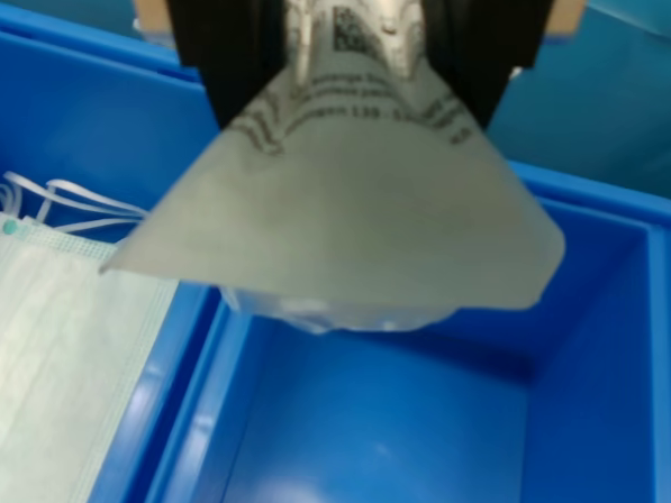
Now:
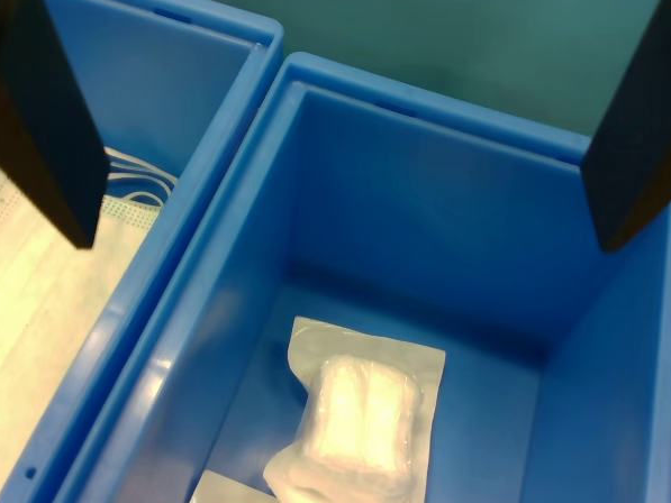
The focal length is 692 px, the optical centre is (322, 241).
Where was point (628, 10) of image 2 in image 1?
[589, 45]
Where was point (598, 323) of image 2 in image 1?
[587, 344]
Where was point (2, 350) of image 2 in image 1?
[12, 407]
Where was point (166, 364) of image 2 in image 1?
[209, 421]
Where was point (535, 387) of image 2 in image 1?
[526, 404]
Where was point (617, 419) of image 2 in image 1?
[618, 437]
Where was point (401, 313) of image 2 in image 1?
[396, 341]
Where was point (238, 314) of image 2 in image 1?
[253, 359]
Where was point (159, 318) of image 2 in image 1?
[198, 377]
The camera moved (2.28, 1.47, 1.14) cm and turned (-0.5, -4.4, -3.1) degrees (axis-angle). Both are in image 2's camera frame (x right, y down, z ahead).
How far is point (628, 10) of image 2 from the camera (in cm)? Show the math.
In image 1: (589, 45)
Lens distortion: small
Without the rotation = (589, 45) rotated by (0.5, 4.4, 3.1) degrees = (664, 48)
Disparity in y = 48 - 10 = 38 px
Pixels from centre = 48 - 241 = -193 px
Depth = (focal length · move down - pixels from centre · move ahead) / disparity = (692 · 1.47 - (-193) · 1.14) / 38 = (1017.24 - (-220.02)) / 38 = 1237.26 / 38 = 32.6 cm
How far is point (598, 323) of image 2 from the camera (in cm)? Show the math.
In image 1: (587, 344)
Lens distortion: small
Without the rotation = (587, 344) rotated by (0.5, 4.4, 3.1) degrees = (643, 357)
Disparity in x = 643 - 598 = 45 px
Pixels from centre = 643 - 322 = 321 px
Depth = (focal length · move right - pixels from centre · move ahead) / disparity = (692 · 2.28 - 321 · 1.14) / 45 = (1577.76 - 365.94) / 45 = 1211.82 / 45 = 26.9 cm
